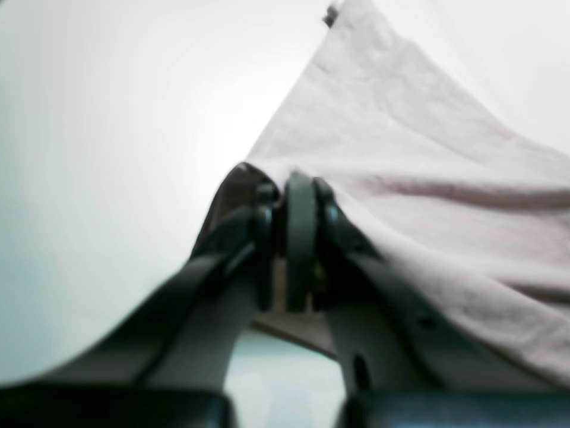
The spot at <214, 59> lies at roughly 0.255m from the camera.
Straight-line distance, the spot at <277, 87> to the spot at <426, 170>: 0.138m.
The segment joining the spot at <214, 59> and the spot at <280, 384> has a length of 0.238m.
The z-distance from the camera to the spot at <366, 106> is 0.272m.
Measured from the camera, the spot at <426, 170> sits behind the spot at <280, 384> by 0.073m.
Looking through the camera, the spot at <66, 104> is about 0.218m away.
